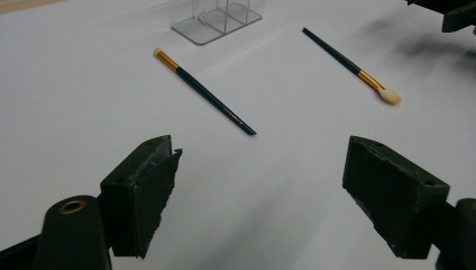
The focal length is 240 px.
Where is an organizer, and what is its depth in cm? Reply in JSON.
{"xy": [203, 19], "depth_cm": 30.3}
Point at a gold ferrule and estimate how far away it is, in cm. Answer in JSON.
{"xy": [161, 55], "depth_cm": 26.5}
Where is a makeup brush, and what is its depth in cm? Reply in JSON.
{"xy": [388, 95], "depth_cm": 26.4}
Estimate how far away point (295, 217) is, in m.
0.17
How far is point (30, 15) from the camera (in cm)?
29.2
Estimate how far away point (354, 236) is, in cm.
17.1
